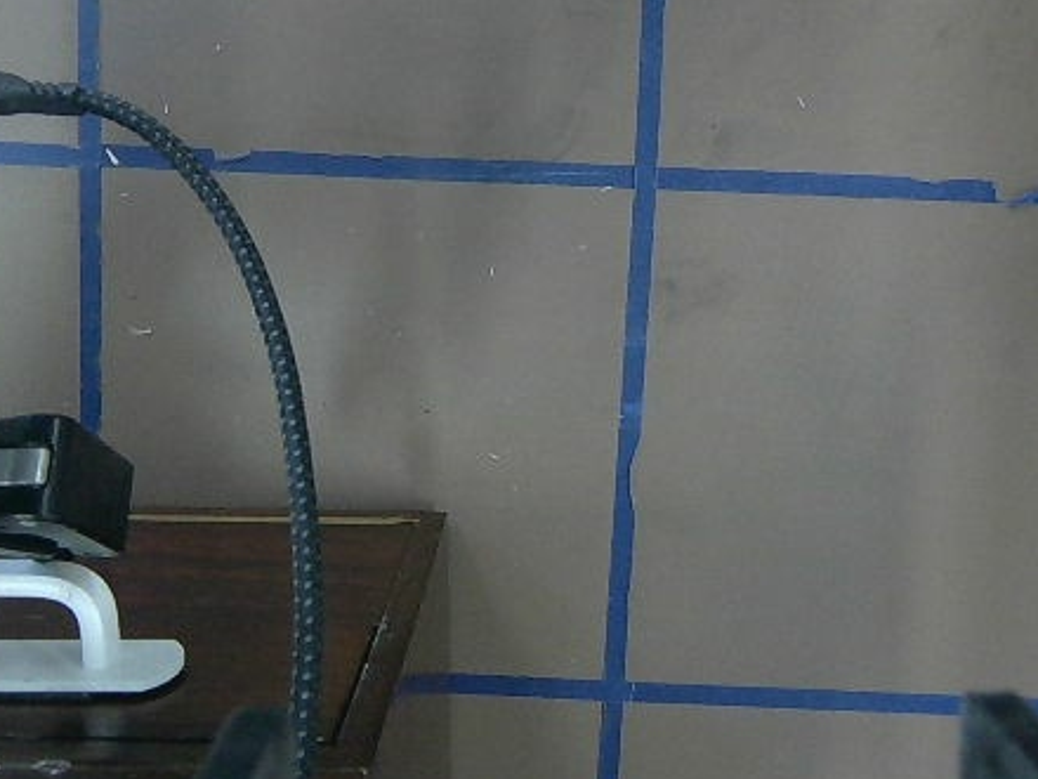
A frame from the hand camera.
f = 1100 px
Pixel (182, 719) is 189mm above the table.
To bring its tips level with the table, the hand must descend 331mm.
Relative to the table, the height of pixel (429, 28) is 0mm.
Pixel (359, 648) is 144mm above the table.
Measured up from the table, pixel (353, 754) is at 210mm.
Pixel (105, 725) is 194mm above the table.
